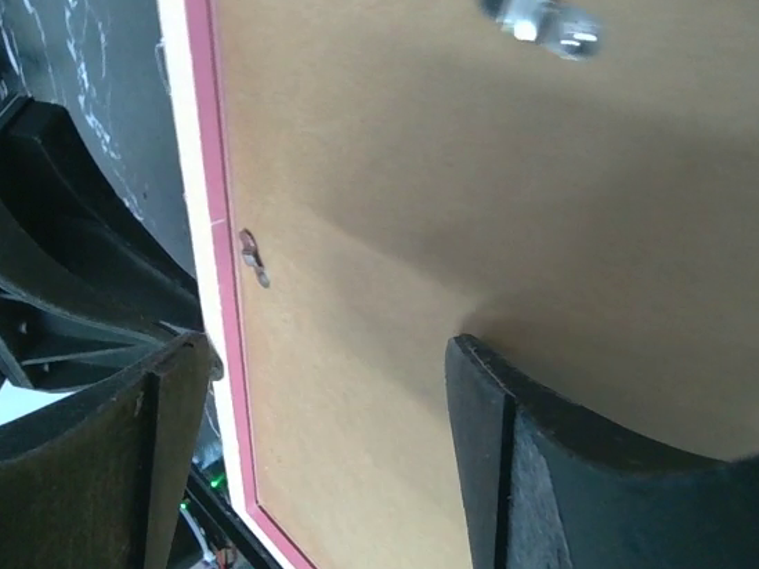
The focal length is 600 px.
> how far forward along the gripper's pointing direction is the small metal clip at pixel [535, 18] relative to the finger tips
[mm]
Approximately 18 millimetres.
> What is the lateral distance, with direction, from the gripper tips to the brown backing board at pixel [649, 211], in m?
Right by 0.059 metres.
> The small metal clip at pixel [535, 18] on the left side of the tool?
No.
